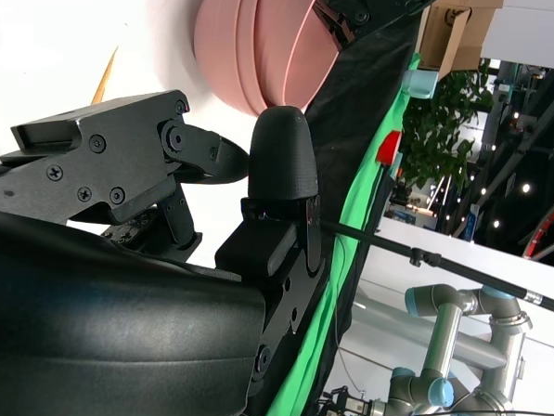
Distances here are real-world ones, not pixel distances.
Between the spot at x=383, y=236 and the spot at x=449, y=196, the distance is 12 ft.
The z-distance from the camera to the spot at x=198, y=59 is 1 ft.
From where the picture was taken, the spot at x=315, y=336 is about 3 ft away.
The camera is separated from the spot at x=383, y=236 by 6 ft.
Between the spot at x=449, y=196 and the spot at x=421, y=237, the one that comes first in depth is the spot at x=421, y=237.
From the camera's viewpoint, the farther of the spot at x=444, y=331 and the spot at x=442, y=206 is the spot at x=442, y=206.
